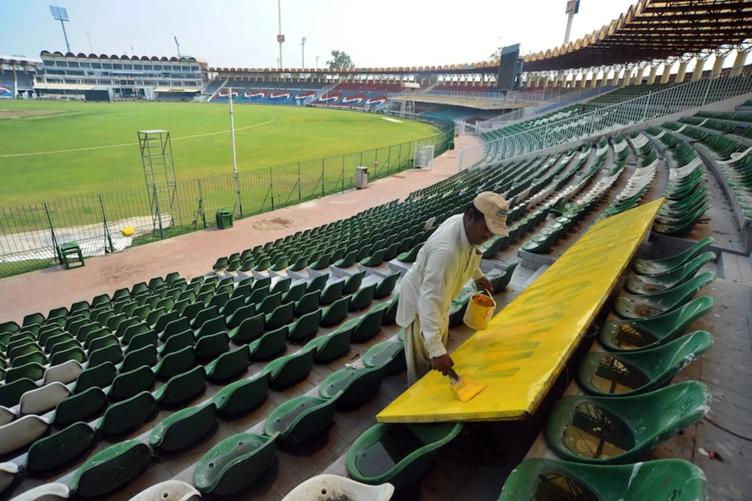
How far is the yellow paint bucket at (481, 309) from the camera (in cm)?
338.3
